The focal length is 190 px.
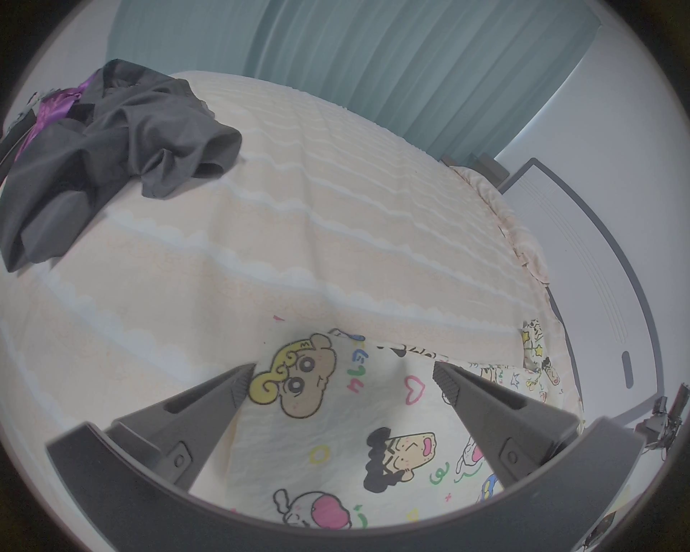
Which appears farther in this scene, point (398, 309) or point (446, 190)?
point (446, 190)

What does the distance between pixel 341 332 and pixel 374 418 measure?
5.9 centimetres

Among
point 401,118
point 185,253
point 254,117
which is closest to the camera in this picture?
point 185,253

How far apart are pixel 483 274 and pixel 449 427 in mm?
285

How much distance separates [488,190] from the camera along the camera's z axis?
70.8 centimetres

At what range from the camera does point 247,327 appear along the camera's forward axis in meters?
0.101

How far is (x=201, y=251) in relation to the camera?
11.2cm

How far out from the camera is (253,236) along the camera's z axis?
136 millimetres

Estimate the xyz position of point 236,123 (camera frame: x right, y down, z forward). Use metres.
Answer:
(-0.179, -0.254, 0.228)

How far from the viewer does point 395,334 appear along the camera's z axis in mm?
144

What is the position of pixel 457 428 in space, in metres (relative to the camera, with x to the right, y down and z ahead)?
(0.095, 0.128, 0.113)

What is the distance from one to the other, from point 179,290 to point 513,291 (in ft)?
1.832

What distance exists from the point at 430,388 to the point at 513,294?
1.247ft

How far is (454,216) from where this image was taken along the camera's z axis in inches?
15.40

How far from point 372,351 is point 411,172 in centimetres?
47.4

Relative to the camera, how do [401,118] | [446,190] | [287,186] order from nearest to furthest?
[287,186]
[446,190]
[401,118]

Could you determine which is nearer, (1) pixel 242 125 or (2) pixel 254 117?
(1) pixel 242 125

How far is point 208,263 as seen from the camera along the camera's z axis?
0.362 ft

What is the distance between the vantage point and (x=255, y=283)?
0.388ft

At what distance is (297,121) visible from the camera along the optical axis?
325 millimetres

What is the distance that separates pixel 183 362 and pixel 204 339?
0.017 m

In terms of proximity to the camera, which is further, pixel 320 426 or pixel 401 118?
pixel 401 118

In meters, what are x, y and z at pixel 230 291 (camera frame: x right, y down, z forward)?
(-0.073, 0.010, 0.108)
